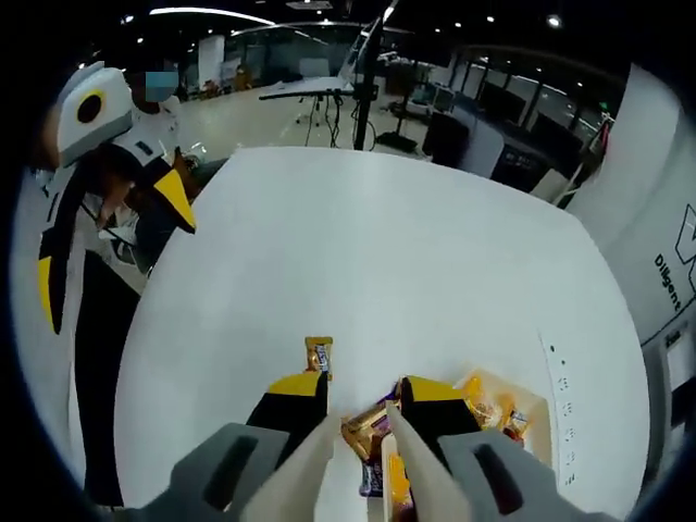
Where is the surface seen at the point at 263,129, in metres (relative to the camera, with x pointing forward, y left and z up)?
(2.348, 1.254, 1.809)

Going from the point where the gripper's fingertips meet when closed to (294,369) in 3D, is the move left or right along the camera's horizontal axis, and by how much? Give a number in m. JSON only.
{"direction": "left", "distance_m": 0.076}

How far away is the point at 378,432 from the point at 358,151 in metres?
0.539

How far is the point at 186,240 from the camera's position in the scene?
10.65 inches

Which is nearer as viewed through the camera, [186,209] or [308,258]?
[186,209]

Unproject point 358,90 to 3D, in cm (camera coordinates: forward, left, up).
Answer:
(58.9, 1.0, 59.6)

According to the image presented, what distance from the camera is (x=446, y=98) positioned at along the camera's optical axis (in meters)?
3.275

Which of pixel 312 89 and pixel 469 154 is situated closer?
pixel 312 89

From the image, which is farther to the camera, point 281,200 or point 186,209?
point 281,200

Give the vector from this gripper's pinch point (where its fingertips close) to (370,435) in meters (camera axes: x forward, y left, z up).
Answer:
(0.032, 0.004, -0.085)

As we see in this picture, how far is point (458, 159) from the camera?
7.057ft

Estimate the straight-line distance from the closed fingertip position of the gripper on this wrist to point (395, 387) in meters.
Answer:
0.096

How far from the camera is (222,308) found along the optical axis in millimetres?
223

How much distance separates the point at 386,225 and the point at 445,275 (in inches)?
4.52

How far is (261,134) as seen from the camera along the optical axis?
2263 millimetres

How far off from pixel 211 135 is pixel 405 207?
10.884 feet

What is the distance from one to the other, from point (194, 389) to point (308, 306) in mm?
159

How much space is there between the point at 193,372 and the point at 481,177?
0.719 m

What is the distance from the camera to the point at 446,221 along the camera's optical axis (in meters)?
0.375

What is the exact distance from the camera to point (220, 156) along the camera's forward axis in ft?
6.257

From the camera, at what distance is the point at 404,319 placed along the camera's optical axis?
250mm

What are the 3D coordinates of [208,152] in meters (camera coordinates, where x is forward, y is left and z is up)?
(1.946, 1.762, 1.359)

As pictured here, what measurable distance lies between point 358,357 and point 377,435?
0.081 meters

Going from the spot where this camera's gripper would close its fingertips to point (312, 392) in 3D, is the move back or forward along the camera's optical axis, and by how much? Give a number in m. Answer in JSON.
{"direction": "back", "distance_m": 0.046}

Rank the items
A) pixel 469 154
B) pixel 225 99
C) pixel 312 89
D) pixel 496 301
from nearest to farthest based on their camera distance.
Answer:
pixel 496 301
pixel 312 89
pixel 469 154
pixel 225 99

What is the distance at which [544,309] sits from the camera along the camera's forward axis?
0.943 ft

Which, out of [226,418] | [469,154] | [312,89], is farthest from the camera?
[469,154]
